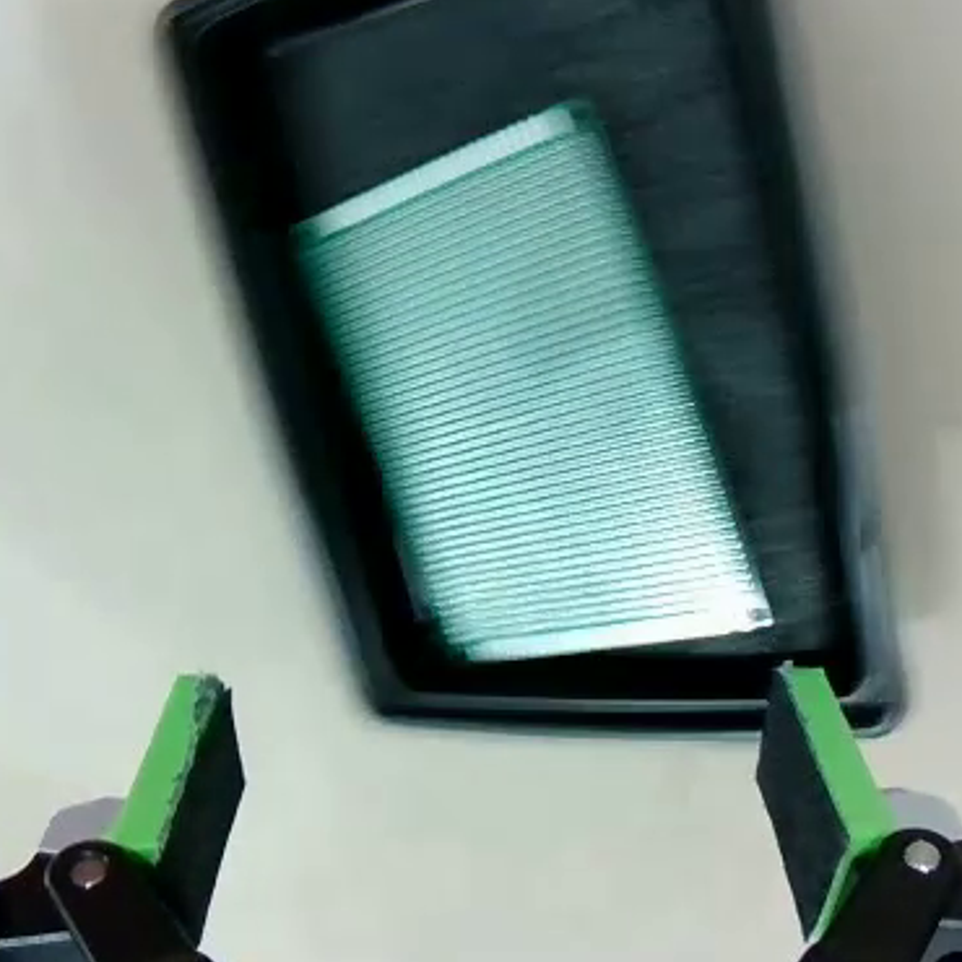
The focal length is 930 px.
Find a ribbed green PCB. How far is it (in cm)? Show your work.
Location: (531, 388)
Endpoints: (438, 160), (605, 647)
Size in the image = √((605 - 438)² + (647 - 160)²) = 515 px
True size ≈ 12.1 cm
Distance = focal length · true size / size in the image = 930 · 12.1 / 515 = 21.9 cm
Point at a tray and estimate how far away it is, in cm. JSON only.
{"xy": [269, 284], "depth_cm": 21.9}
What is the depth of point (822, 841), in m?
0.111
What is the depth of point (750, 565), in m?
0.200
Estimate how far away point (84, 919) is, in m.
0.090
